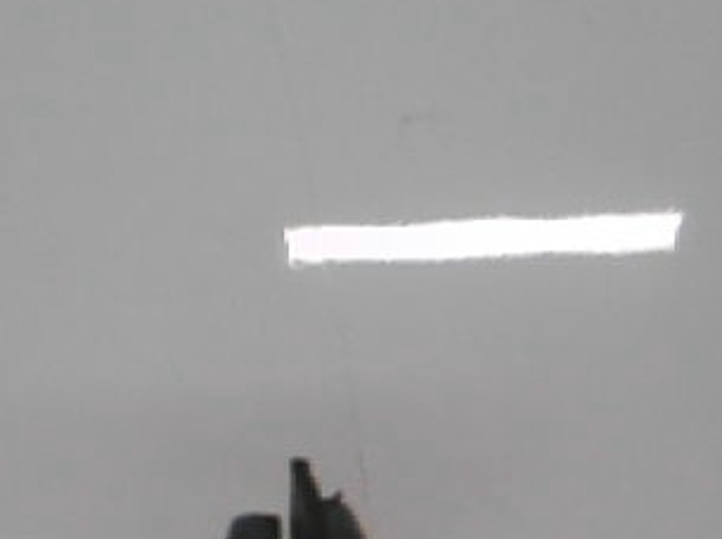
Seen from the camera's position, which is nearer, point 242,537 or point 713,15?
point 242,537

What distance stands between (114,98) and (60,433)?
95 millimetres

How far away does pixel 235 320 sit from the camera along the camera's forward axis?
0.318m

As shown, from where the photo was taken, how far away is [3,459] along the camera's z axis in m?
0.319

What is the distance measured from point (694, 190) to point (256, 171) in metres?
0.117

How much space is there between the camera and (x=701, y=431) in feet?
1.035

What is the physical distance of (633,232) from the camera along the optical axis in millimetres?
318

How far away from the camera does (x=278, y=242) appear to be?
0.319 metres

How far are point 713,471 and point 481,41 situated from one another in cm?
13.0

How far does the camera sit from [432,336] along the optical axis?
0.317 meters

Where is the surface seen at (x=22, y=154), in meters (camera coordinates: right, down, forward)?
(-0.095, -0.032, 0.322)

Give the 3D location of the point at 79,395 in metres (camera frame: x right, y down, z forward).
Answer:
(-0.078, 0.035, 0.318)

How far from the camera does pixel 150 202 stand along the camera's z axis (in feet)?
1.051

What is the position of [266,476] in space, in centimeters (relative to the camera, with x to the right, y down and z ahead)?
(-2.6, 5.7, 31.6)

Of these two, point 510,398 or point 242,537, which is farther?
point 510,398

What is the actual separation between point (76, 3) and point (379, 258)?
0.365 feet

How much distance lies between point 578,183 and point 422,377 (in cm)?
6.7

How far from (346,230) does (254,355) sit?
0.140ft

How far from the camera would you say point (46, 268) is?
0.320 metres

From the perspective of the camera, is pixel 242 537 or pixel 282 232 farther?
pixel 282 232

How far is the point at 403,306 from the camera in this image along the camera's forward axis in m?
0.318
